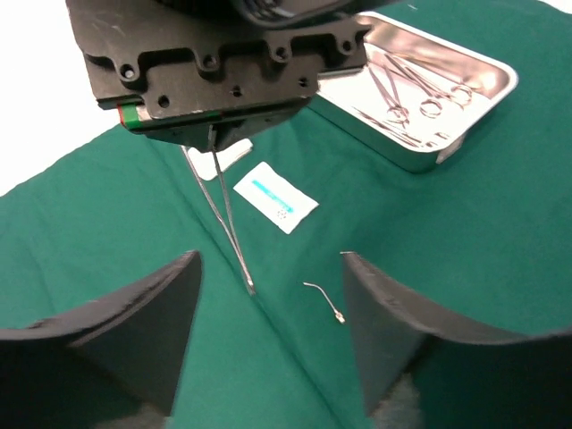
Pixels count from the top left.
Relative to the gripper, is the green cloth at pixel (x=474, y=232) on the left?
Nope.

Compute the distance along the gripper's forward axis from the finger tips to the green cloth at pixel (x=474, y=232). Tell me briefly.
About 12.0 cm along the axis.

